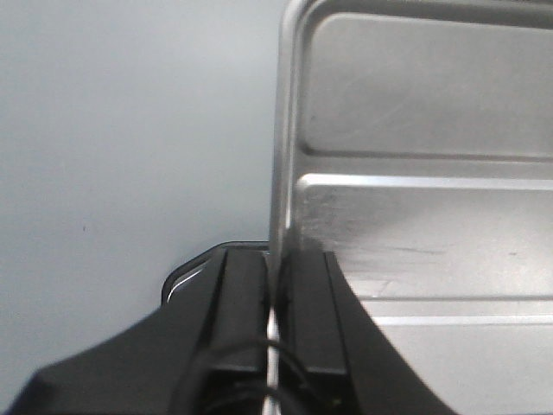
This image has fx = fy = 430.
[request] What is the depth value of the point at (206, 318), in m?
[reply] About 0.080 m.
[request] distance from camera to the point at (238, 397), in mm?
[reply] 73 mm from the camera.
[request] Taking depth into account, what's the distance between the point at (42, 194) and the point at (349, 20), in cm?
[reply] 99.0 cm
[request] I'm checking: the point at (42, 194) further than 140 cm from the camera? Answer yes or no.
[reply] no
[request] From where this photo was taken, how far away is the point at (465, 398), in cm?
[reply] Roughly 15.2 cm.
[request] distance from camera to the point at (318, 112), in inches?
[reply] 4.5 in from the camera.
